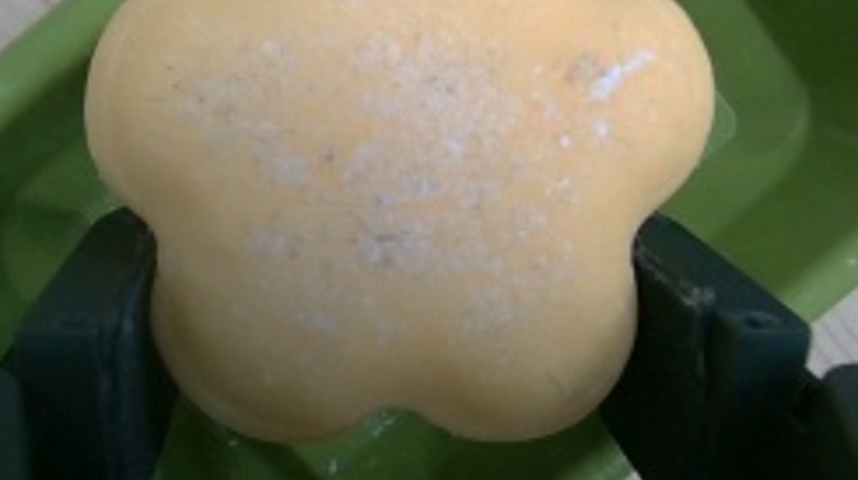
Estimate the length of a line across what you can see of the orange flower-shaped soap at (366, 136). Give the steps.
True size ≈ 5.9 cm
Edges: (89, 136), (709, 136)
Size in pixels = 709 - 89 = 620 px
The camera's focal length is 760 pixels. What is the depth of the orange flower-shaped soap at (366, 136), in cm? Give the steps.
Depth = focal length · true size / size in pixels = 760 · 5.9 / 620 = 7.2 cm
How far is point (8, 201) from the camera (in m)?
0.107
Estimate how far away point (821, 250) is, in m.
0.096
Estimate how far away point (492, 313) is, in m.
0.070
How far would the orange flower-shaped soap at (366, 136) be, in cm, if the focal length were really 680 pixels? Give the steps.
Depth = focal length · true size / size in pixels = 680 · 5.9 / 620 = 6.5 cm
